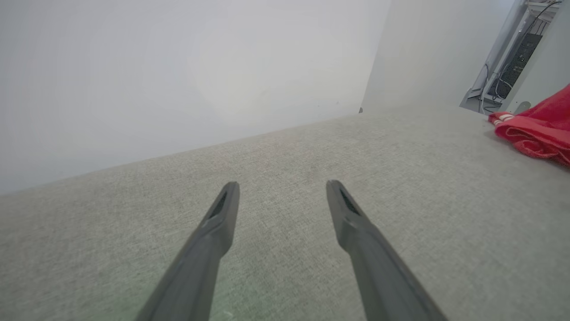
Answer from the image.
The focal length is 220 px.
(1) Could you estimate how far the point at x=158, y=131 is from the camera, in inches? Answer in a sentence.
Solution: The point at x=158, y=131 lies at roughly 15.0 inches from the camera.
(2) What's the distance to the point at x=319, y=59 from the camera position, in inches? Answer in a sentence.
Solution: In this image, the depth of the point at x=319, y=59 is roughly 19.9 inches.
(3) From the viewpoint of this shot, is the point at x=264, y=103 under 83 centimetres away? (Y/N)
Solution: Y.
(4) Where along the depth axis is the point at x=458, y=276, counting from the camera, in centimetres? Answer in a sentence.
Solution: The point at x=458, y=276 is at a depth of 13.6 centimetres.
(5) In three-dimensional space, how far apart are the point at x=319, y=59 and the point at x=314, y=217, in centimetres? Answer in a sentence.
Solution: The point at x=319, y=59 and the point at x=314, y=217 are 43.3 centimetres apart.
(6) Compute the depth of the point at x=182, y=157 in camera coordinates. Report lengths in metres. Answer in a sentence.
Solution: The distance from the camera to the point at x=182, y=157 is 0.245 metres.
